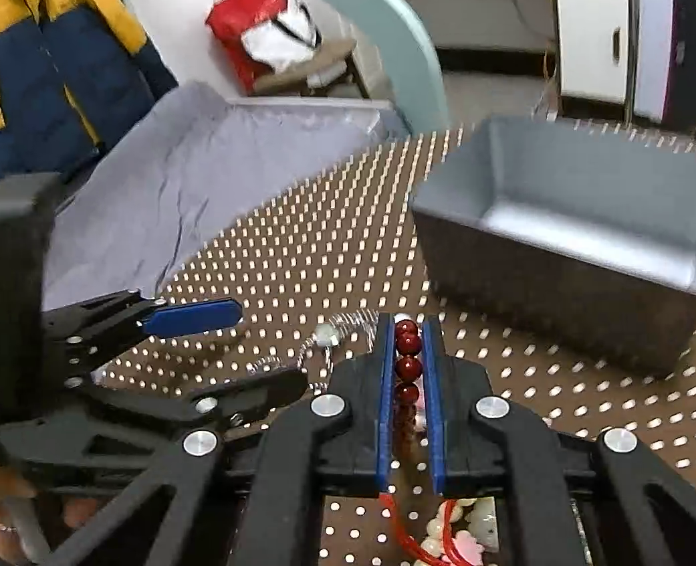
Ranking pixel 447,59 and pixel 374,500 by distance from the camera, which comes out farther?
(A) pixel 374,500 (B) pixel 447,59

B

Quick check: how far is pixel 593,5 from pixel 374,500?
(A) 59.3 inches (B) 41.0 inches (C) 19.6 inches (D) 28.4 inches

A

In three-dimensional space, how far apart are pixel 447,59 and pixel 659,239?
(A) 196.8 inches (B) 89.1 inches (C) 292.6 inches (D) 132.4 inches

B

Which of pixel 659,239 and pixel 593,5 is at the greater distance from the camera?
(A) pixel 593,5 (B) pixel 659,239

A

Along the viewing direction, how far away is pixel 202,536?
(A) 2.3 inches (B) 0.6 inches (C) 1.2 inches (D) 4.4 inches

A

